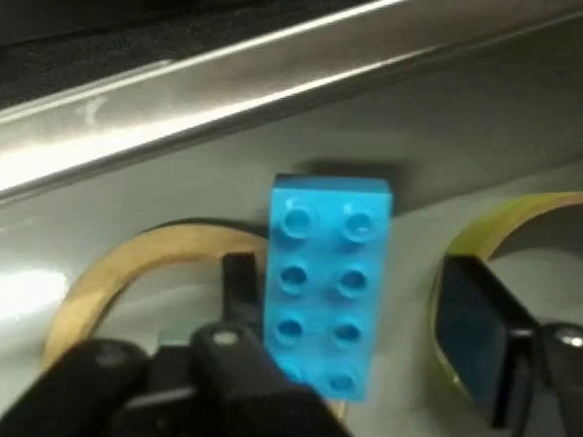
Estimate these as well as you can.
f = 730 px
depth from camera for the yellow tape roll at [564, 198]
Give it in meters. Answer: 0.229m.
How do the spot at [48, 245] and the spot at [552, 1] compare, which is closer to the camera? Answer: The spot at [552, 1].
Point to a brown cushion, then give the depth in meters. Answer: I can't spot any brown cushion.
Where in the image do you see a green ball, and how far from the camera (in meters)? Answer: I don't see the green ball anywhere in the frame.
